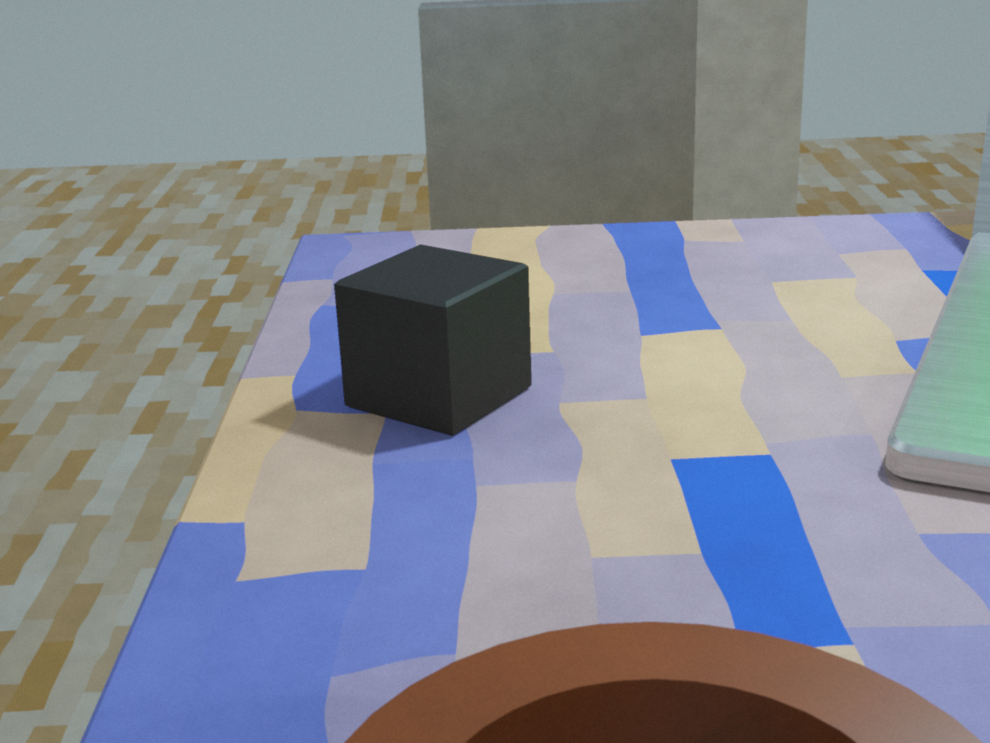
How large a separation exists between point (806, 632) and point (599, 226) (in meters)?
0.347

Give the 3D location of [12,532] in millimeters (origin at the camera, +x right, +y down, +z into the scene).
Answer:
(-833, 277, 2294)

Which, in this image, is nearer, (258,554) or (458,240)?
(258,554)

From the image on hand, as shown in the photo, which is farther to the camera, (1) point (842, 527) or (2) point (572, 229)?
(2) point (572, 229)

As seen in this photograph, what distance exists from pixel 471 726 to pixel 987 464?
0.715ft

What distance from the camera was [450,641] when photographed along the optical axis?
0.327m

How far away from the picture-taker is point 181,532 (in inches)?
15.02

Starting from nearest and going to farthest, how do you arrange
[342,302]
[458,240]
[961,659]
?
[961,659]
[342,302]
[458,240]

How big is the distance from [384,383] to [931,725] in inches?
10.08

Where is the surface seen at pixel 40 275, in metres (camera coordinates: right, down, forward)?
(-1.235, -0.261, 3.603)

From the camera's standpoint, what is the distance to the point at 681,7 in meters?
2.188

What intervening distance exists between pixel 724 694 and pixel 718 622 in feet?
0.338

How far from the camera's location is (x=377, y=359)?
44.0cm

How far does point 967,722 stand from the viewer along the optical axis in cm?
29.1

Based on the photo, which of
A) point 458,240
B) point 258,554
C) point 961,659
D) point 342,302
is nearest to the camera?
point 961,659

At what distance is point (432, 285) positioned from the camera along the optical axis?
43.1 centimetres

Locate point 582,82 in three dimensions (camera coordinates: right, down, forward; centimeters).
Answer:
(14.7, -48.6, 223.6)

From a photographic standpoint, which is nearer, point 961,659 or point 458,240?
point 961,659

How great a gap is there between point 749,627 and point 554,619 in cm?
4.8

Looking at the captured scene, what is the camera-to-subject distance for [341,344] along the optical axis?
1.468ft

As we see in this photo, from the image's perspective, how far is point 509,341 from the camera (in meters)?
0.449

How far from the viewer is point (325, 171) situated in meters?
4.544
